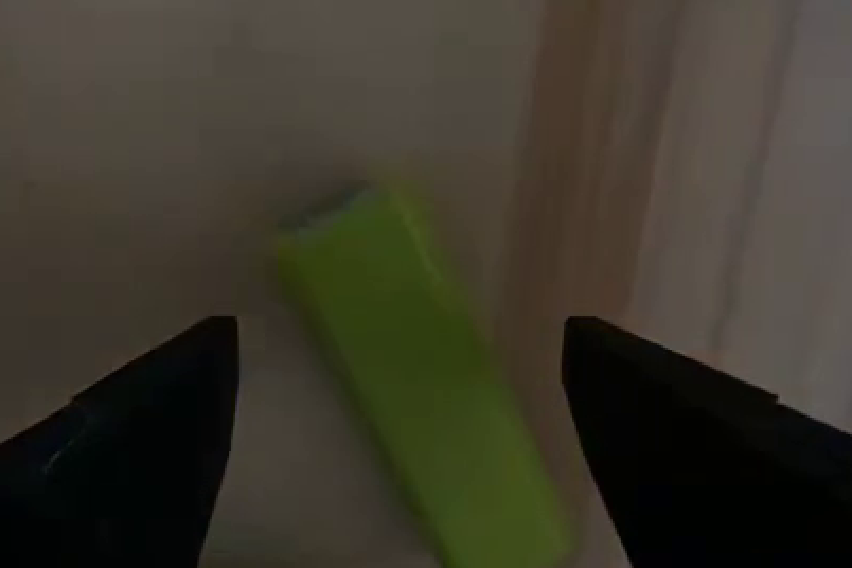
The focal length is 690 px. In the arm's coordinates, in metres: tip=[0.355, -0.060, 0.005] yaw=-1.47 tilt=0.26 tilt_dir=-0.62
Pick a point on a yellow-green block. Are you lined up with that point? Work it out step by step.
Yellow-green block: pixel (424, 382)
Where the gripper would land: (405, 343)
Error right in the picture ≈ 0.003 m
Error up in the picture ≈ -0.006 m
Picture right, in the arm's axes = (cos(yaw), sin(yaw)) = (cos(-1.47), sin(-1.47)) = (0.101, -0.995)
Picture up, in the arm's axes = (-sin(yaw), cos(yaw)) = (0.995, 0.101)
Move = error right × picture right + error up × picture up = 0.003 × (0.101, -0.995) + (-0.006) × (0.995, 0.101) = (-0.006, -0.004) m
Goal = tip + move = (0.355, -0.060) + (-0.006, -0.004) = (0.349, -0.064) m
Length of the move = √((-0.006)² + (-0.004)²) = 0.007 m
Lined up (within 0.02 m)? 0.007 < 0.02, so yes
